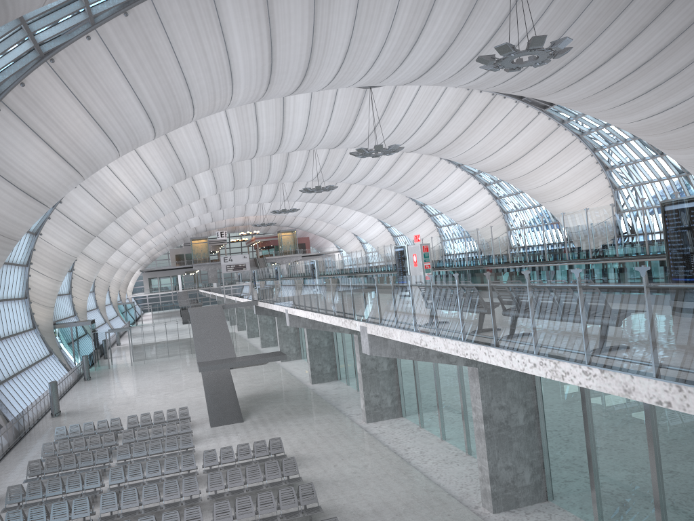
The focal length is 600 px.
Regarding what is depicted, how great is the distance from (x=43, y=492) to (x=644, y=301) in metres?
18.7

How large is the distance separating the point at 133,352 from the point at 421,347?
40658mm

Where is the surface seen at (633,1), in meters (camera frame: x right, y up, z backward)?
(14.36, 12.96, -30.14)

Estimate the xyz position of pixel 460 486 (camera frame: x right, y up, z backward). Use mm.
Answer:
(3161, -6293, -16735)

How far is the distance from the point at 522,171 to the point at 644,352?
5210 cm

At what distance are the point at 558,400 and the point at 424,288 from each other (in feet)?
19.9

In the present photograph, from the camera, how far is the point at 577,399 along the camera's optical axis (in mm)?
13730

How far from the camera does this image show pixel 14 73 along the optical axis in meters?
21.7

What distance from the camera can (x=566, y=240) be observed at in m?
16.5

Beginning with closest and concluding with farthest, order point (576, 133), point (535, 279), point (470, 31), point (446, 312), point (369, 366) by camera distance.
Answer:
point (535, 279) < point (446, 312) < point (369, 366) < point (470, 31) < point (576, 133)

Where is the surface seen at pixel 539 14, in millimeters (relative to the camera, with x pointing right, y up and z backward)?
(9679, 12333, -30170)

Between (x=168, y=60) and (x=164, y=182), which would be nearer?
(x=168, y=60)

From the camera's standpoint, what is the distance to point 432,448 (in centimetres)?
2032

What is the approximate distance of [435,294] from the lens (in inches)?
400

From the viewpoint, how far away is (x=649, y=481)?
11816 mm

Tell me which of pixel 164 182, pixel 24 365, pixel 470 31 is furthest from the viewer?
pixel 164 182

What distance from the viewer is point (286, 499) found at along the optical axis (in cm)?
1555

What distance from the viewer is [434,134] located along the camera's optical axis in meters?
51.1

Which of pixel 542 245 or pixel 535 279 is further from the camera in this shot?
pixel 542 245

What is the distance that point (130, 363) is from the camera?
167 feet

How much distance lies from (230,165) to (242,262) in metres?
30.9

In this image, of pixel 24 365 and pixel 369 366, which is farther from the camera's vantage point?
pixel 24 365

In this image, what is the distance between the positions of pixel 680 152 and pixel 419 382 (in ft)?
98.5
